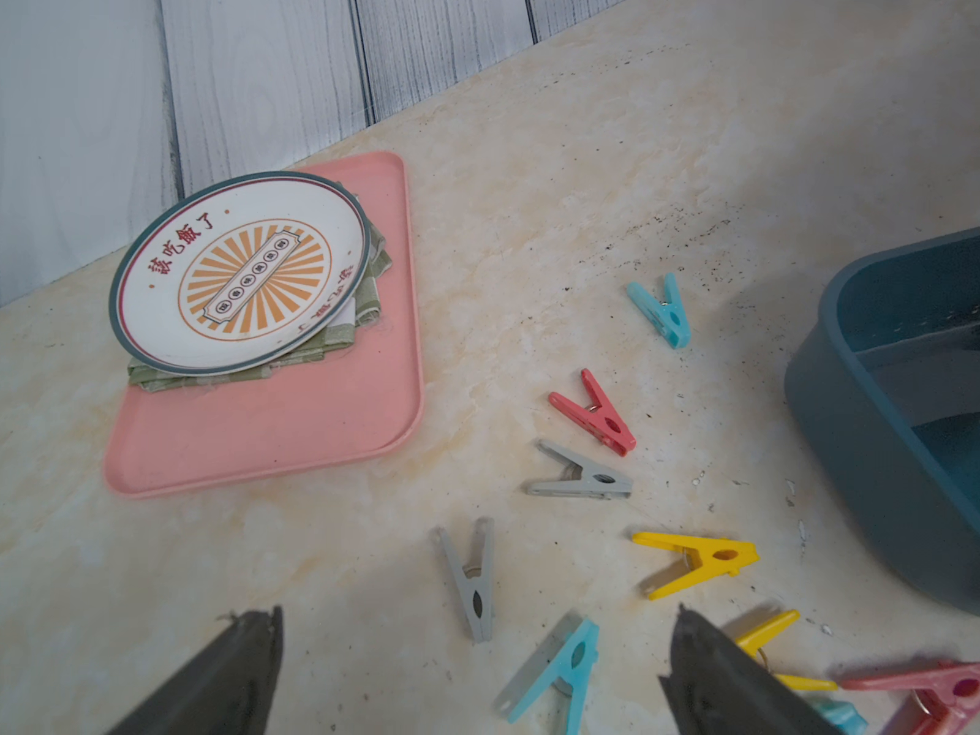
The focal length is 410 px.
How far are the gripper fingertips from the yellow clothespin at (x=718, y=557), in centimetres? Around 17.4 cm, I'd say.
Figure out whether the pink tray at (x=334, y=411) lies left or right of the hand. Hmm, left.
The grey clothespin at (x=603, y=483): left or right of the hand? I'd say right.
How far the fingers are from the red clothespin at (x=599, y=419), in centimetres? Looks like 17.0 cm.
